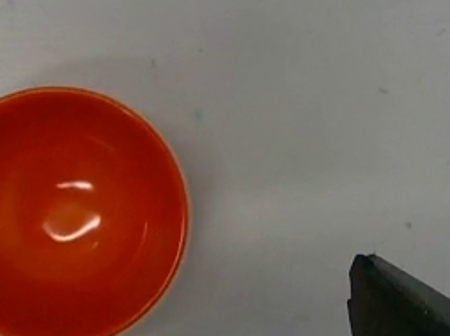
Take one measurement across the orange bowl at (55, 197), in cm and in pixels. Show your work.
Actual size ≈ 11.1 cm
Edges: (3, 97), (112, 335)
Size in pixels = √((112 − 3)² + (335 − 97)²) = 262 px
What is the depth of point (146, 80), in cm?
36.6
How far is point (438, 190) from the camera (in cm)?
38.0
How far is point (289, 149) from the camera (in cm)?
37.2
